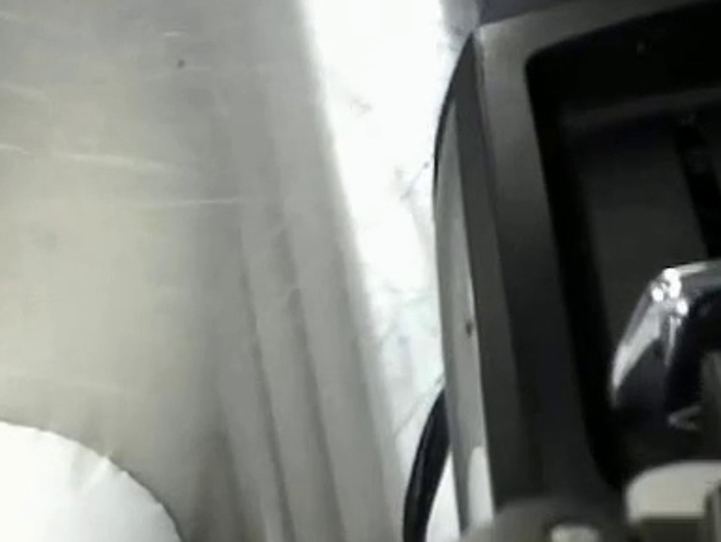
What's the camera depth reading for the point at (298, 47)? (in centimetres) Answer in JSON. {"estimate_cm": 28.9}
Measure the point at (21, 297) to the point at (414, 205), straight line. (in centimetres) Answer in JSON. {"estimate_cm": 9.3}
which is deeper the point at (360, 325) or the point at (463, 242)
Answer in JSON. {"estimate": "point at (360, 325)"}
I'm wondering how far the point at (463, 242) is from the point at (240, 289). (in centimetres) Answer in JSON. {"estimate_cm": 9.5}
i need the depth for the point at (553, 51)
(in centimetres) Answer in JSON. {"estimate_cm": 25.1}
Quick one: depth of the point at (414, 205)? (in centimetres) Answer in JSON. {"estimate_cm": 31.0}
